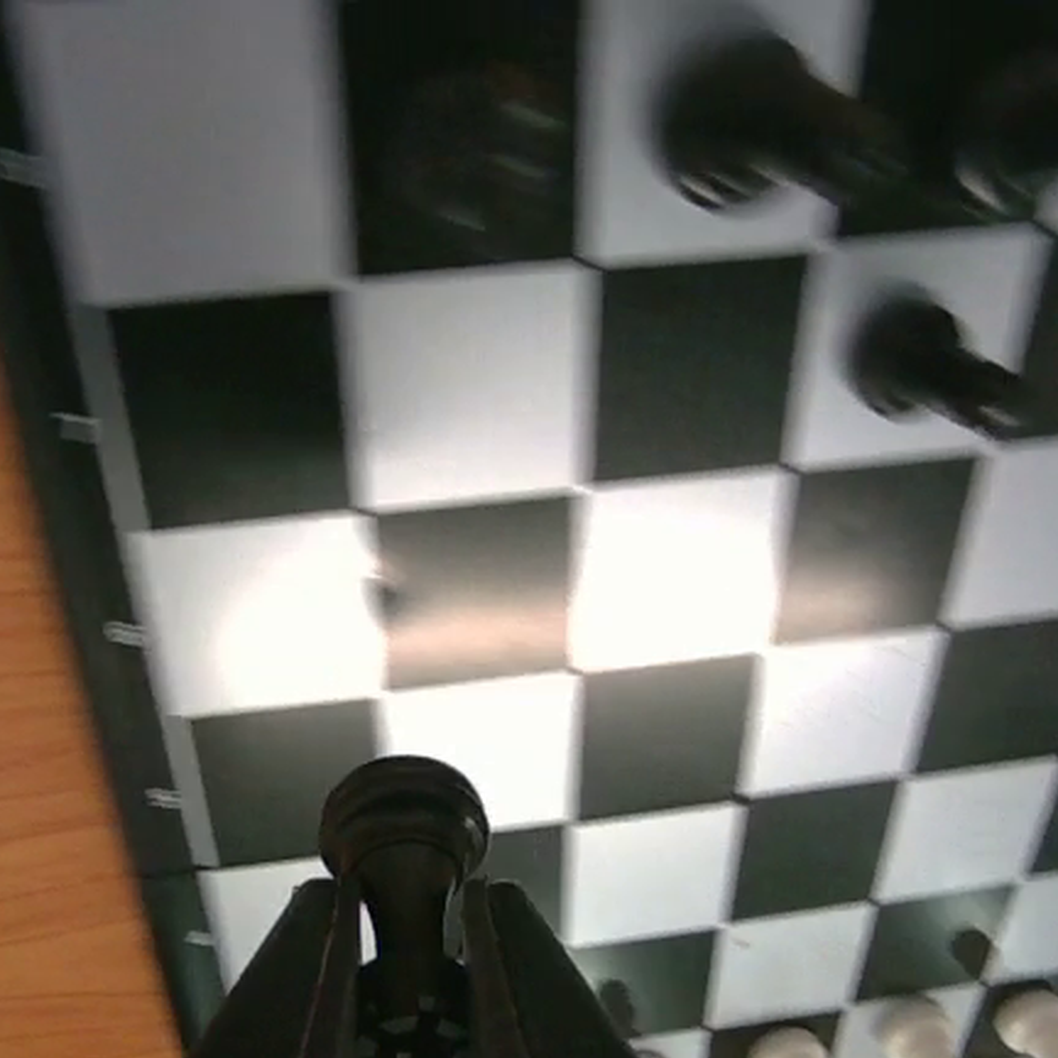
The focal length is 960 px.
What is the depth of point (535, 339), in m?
0.13
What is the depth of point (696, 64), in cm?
11.2
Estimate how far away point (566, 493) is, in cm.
13.8
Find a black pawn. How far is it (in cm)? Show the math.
Pixel: (914, 366)
Edge pixels: (853, 349), (1020, 378)
Apparent size = sqrt((1020 - 853)**2 + (378 - 349)**2) = 169 px
Physical size ~ 2.3 cm
Distance = focal length * physical size / apparent size = 960 * 2.3 / 169 = 13.1 cm
